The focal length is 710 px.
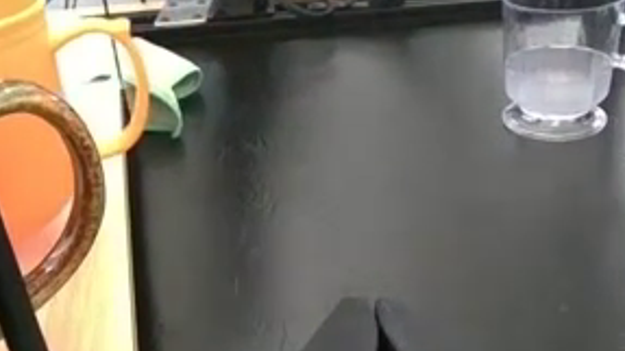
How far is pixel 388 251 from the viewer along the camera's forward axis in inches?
14.28

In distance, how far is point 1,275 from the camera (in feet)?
0.291

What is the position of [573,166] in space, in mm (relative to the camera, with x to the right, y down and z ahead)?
(157, -5, 425)

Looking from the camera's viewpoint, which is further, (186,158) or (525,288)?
(186,158)

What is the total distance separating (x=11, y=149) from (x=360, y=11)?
46.2cm

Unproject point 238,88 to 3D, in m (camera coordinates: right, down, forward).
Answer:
(-0.059, -0.068, 0.561)

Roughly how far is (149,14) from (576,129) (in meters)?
0.455

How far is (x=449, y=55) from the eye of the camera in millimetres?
595

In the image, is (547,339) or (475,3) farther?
(475,3)

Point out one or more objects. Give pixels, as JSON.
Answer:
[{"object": "clear cup", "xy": [562, 53]}]

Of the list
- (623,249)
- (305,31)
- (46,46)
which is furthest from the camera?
(305,31)

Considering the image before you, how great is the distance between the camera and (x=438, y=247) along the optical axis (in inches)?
14.26

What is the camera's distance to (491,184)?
413 mm

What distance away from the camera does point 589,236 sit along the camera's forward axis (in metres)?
0.364

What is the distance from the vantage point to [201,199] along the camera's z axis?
1.369 ft

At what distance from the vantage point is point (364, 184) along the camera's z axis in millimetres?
421

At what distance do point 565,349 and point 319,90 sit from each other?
30.5 centimetres

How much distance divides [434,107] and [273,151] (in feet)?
0.409
